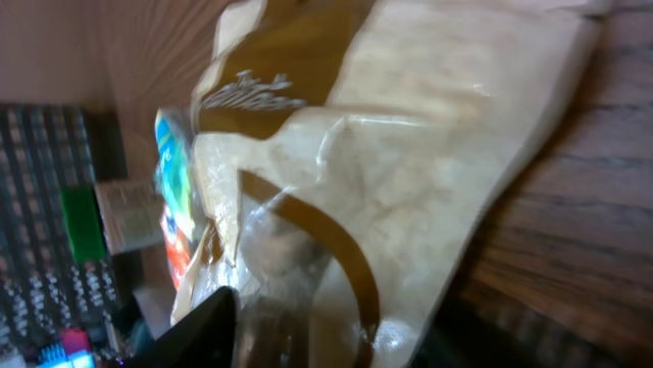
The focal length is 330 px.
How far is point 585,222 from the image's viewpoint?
0.063 meters

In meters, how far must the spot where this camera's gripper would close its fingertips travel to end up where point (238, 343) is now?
0.028

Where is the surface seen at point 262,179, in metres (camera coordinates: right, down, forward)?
(-0.018, -0.001, 0.096)

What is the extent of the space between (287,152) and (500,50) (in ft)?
0.175

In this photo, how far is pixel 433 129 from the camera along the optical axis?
6.8 cm

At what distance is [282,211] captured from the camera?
3.51 inches

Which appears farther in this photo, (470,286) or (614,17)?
(470,286)

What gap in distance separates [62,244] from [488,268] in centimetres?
61.6

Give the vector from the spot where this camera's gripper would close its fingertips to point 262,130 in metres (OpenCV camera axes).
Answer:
(-0.017, -0.050, 0.001)

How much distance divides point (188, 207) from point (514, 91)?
0.515 ft

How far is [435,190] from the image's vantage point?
70 mm

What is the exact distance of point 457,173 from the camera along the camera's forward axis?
0.221 ft

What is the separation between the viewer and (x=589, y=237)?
0.063m

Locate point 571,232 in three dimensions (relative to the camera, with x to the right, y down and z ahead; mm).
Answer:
(49, 10, 65)

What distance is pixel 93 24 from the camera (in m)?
0.573

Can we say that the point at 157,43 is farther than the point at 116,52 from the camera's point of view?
No

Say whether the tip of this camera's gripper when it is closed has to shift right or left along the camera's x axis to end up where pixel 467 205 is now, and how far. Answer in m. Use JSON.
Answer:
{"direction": "right", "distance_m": 0.030}

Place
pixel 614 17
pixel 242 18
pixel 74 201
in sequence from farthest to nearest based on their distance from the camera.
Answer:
pixel 74 201 → pixel 242 18 → pixel 614 17

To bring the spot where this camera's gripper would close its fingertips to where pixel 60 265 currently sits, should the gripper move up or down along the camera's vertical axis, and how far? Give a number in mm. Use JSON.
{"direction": "down", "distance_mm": 93}

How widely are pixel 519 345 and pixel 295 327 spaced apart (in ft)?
0.179

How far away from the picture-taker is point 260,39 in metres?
0.114

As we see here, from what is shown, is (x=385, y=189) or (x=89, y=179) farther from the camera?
(x=89, y=179)

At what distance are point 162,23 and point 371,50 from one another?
235 millimetres

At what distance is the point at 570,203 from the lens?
6.4cm

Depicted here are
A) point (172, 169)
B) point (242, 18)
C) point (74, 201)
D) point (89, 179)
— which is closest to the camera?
point (242, 18)

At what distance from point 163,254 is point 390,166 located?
397mm

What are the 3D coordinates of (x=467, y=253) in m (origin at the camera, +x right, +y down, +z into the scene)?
(0.036, 0.018, 0.083)
